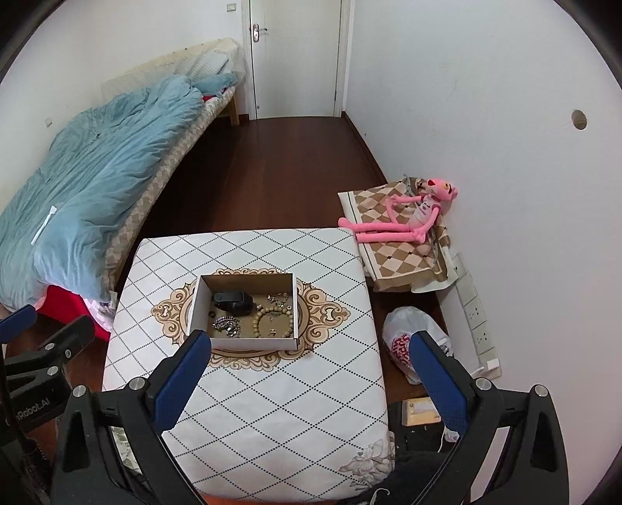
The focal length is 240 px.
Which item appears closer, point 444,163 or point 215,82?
point 444,163

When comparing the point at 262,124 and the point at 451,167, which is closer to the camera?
the point at 451,167

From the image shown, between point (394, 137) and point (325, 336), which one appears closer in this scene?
point (325, 336)

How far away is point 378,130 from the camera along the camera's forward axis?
1.354 m

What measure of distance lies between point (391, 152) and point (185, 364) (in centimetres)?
141.7

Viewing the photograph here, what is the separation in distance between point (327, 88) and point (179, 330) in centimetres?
241.3

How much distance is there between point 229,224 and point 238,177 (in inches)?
17.55

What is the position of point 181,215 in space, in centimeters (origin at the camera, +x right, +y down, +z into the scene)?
(-75.5, -29.0, 125.8)

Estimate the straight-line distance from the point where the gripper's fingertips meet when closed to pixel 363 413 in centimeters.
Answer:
31.8

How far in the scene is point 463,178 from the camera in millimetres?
650

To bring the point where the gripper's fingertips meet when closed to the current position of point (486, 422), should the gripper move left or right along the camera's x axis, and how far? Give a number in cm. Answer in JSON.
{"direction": "right", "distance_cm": 5.2}

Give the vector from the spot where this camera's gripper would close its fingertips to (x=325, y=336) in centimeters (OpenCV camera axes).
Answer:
(2.9, 9.6, 30.0)

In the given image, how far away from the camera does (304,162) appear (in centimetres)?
158.1

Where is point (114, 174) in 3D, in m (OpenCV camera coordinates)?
(-0.650, -0.301, 0.559)

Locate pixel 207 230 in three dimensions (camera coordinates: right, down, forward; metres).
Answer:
(-0.544, -0.180, 1.192)

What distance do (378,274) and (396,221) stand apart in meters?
0.267

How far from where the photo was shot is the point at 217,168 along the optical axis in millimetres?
1547

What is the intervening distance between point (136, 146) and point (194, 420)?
3.096 ft

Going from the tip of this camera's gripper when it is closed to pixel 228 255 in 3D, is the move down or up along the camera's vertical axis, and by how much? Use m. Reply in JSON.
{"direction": "up", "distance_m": 0.058}

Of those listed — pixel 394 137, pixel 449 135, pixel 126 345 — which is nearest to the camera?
pixel 126 345

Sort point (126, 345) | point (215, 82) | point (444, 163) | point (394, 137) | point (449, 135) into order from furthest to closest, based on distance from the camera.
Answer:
point (215, 82), point (394, 137), point (444, 163), point (449, 135), point (126, 345)

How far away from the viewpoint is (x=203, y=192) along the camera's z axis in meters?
1.376

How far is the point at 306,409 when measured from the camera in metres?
0.349

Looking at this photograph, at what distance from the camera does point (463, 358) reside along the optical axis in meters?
0.673

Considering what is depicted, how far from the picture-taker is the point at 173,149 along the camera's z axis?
0.872 meters

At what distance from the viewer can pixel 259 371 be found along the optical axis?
385mm

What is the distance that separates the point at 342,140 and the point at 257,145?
709 mm
